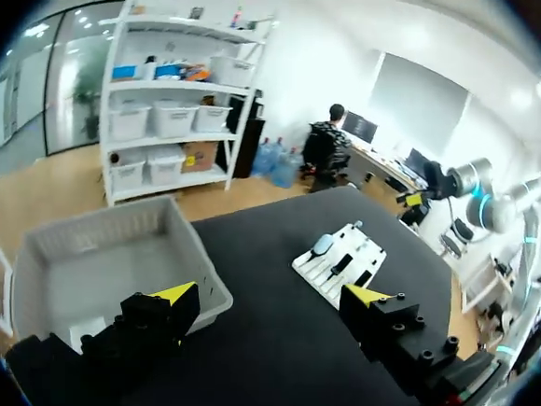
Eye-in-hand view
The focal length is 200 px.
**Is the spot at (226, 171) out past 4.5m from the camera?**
no

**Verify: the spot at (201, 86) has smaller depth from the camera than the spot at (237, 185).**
yes

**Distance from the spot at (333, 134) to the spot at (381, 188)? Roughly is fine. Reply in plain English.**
I'd say 1.0m.

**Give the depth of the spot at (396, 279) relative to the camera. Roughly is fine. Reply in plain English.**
The spot at (396, 279) sits about 0.4m away.

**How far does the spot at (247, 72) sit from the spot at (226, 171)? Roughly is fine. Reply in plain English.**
~1.0m

